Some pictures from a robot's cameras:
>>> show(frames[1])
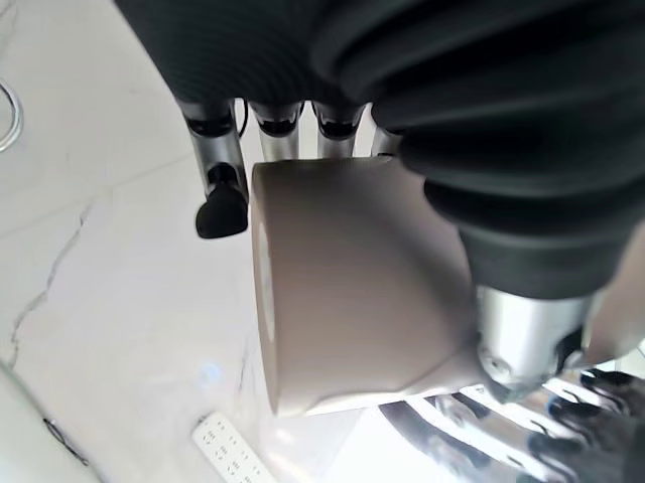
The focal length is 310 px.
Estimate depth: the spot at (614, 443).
The depth is 0.087 m.
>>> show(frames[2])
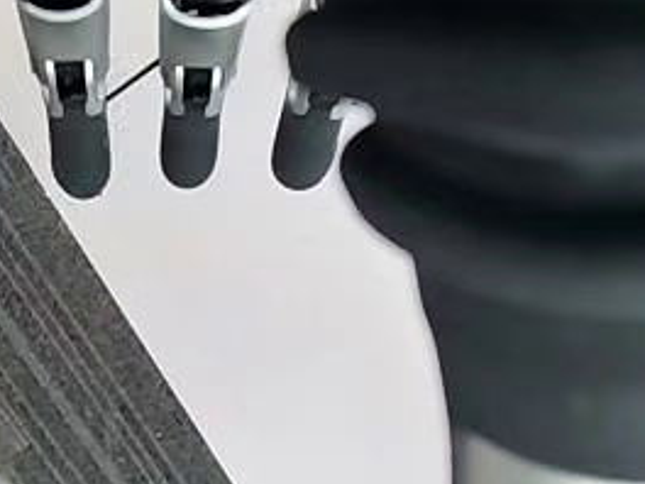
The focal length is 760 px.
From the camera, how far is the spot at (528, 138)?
0.059 m.
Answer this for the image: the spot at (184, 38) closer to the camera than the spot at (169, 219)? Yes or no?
yes
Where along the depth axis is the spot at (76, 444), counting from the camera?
Approximately 0.667 m.
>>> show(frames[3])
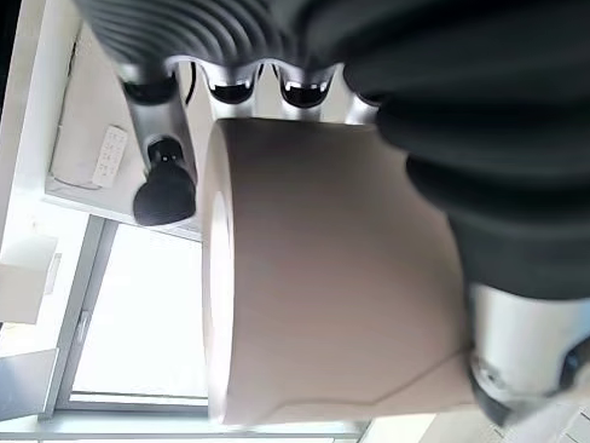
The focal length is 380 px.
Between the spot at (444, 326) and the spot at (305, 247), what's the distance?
~0.043 m
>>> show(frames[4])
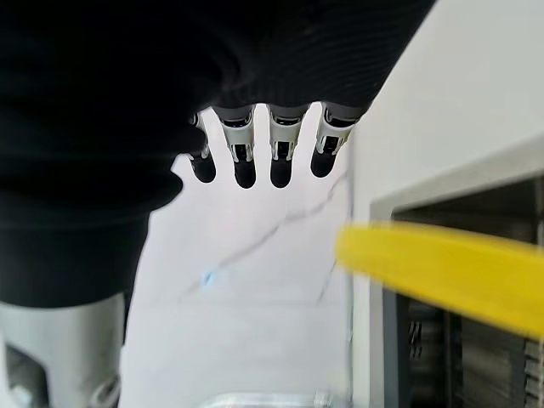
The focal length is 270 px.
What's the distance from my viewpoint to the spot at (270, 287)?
The depth is 0.529 m.
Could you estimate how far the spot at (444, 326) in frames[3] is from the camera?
About 0.096 m from the camera.
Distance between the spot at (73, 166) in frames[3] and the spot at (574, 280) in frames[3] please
About 1.523 m.
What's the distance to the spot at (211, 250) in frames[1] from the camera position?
Around 0.786 m.
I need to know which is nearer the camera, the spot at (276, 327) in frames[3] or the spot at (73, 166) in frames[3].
The spot at (276, 327) in frames[3] is nearer the lens.
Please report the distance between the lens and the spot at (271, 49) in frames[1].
Looks like 0.067 m.
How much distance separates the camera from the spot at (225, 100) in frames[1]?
About 0.095 m.
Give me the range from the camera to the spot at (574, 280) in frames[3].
I'd estimate 0.065 m.
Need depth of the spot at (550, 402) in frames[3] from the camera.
Its depth is about 0.086 m.
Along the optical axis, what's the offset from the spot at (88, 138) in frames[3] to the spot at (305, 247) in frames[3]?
Close to -1.236 m.
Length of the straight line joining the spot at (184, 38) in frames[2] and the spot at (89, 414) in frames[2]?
Close to 0.601 m.
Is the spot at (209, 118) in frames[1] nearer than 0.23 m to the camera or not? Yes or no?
yes
